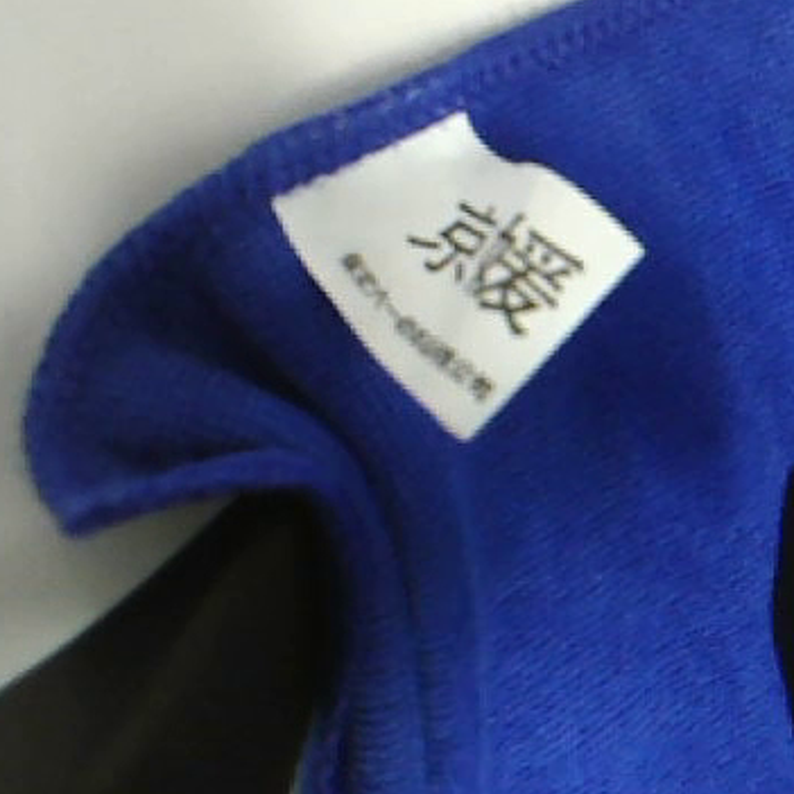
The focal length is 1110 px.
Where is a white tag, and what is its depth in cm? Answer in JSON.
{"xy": [460, 274], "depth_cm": 11.8}
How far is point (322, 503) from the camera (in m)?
0.111
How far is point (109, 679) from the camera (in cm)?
7.8
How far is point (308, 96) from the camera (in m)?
0.121
